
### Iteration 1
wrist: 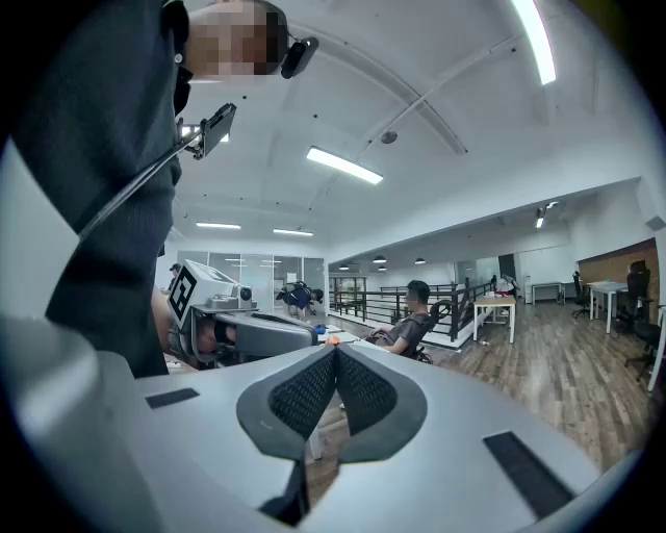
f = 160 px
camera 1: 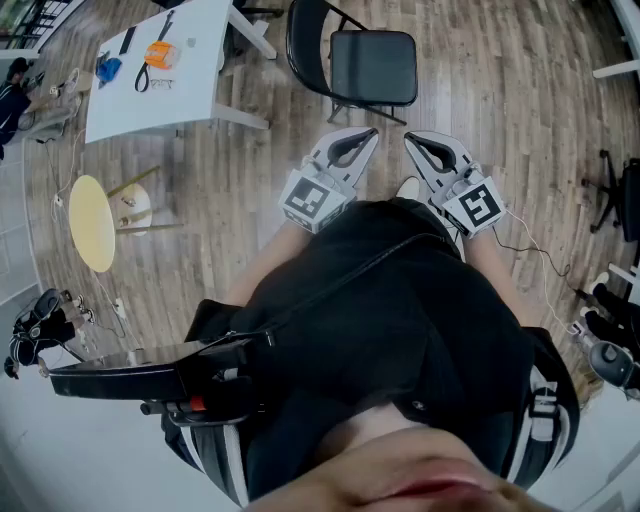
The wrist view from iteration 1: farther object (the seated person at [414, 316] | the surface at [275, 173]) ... surface at [275, 173]

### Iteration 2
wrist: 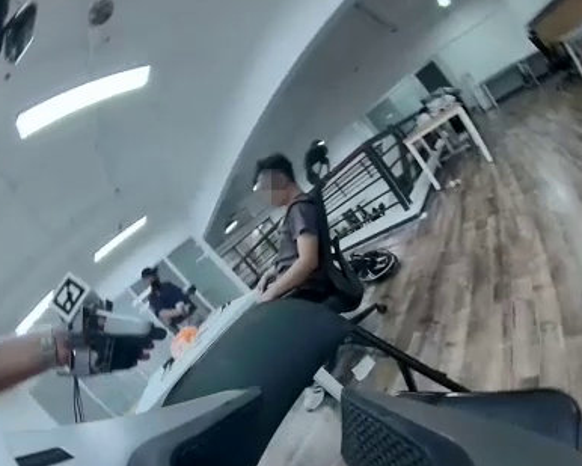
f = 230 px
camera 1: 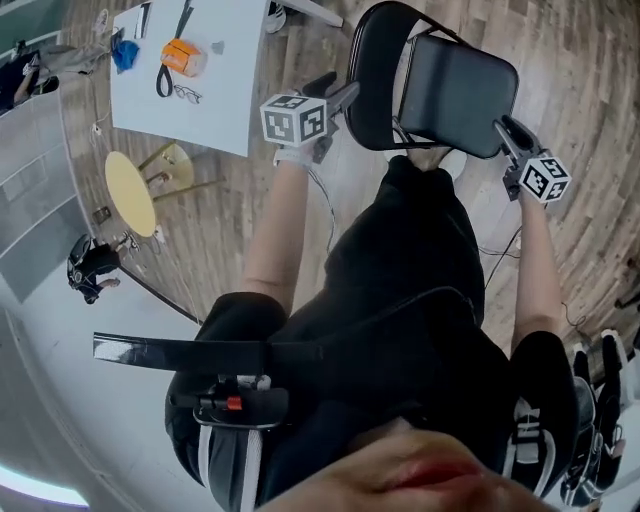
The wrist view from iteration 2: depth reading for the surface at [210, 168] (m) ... 3.90
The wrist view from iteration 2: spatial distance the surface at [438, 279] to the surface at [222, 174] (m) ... 3.55
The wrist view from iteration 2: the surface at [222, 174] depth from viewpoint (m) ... 3.83
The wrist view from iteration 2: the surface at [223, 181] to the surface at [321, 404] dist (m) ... 3.66
